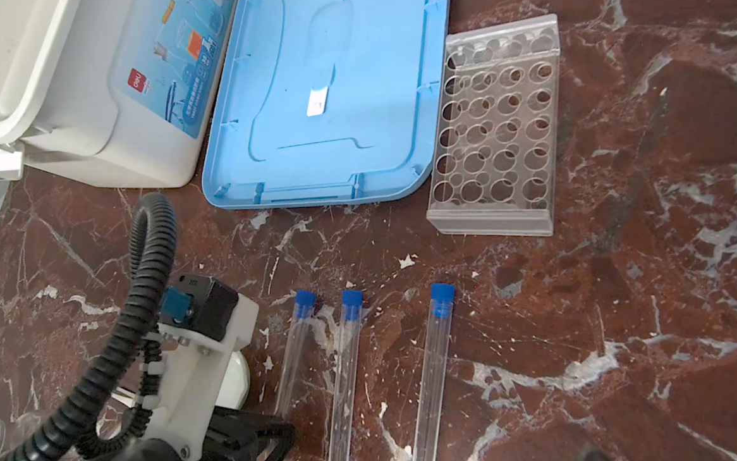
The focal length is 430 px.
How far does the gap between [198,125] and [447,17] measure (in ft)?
0.903

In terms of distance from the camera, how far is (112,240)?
1.640 ft

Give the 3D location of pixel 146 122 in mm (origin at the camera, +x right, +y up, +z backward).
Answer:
(-210, 95, -395)

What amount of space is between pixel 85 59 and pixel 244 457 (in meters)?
0.314

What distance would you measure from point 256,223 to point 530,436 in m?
0.277

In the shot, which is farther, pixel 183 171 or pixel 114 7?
pixel 183 171

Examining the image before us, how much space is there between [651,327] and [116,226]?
532mm

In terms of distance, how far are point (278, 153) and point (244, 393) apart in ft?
0.662

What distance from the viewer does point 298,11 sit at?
0.447 meters

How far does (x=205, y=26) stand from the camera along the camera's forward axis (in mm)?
449

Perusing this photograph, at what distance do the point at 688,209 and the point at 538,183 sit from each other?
8.3 centimetres

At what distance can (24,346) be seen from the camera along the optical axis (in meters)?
0.525

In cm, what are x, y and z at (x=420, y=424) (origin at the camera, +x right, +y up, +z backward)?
(3.4, -12.1, -28.8)

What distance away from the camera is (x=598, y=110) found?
292mm

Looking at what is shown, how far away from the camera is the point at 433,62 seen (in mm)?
354

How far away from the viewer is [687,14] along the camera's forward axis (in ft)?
0.928

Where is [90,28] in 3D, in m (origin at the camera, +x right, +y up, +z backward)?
(-0.227, 0.155, -0.339)

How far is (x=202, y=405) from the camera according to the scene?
0.237 m

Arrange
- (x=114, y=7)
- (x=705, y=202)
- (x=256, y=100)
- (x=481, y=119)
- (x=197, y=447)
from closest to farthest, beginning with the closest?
(x=197, y=447)
(x=705, y=202)
(x=481, y=119)
(x=114, y=7)
(x=256, y=100)

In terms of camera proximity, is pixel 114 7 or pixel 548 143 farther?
pixel 114 7

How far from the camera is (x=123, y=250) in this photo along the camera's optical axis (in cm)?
48.5

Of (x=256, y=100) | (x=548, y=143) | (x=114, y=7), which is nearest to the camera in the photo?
(x=548, y=143)

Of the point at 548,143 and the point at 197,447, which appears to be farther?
the point at 548,143
